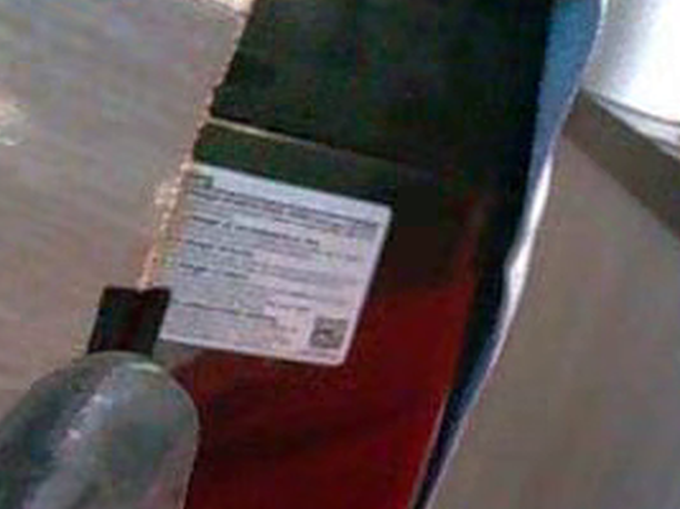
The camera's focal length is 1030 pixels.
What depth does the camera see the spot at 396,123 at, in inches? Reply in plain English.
The distance from the camera to the spot at 396,123 is 11.0 inches.
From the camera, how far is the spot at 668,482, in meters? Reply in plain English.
Seen from the camera, the spot at 668,482 lies at a depth of 0.642 meters.
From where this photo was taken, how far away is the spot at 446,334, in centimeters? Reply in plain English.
The camera is separated from the spot at 446,334 by 31.1 centimeters.
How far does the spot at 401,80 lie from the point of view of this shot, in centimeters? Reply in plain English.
The z-distance from the camera to the spot at 401,80 is 27.7 centimeters.
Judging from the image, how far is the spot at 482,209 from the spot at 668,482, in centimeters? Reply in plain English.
The distance of the spot at 482,209 from the spot at 668,482 is about 41.8 centimeters.
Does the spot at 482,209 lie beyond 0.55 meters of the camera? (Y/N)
N
